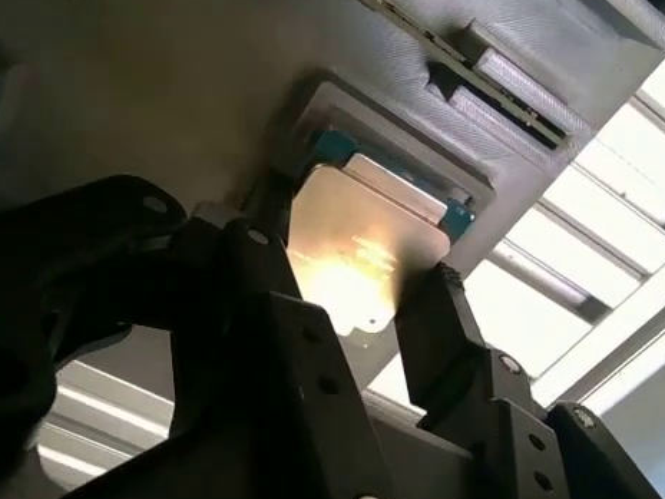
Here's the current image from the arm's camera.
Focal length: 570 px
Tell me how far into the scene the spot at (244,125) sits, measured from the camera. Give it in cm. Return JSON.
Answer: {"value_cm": 16.0}
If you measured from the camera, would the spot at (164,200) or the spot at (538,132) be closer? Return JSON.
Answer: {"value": "spot at (164,200)"}
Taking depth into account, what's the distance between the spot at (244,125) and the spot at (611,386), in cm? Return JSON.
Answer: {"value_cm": 17.0}
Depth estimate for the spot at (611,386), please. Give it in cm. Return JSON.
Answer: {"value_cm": 21.7}
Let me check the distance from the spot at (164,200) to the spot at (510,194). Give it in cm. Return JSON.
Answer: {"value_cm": 10.3}
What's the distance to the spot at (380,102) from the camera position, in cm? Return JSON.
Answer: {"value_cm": 15.6}
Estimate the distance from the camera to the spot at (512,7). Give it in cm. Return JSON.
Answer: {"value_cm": 14.4}
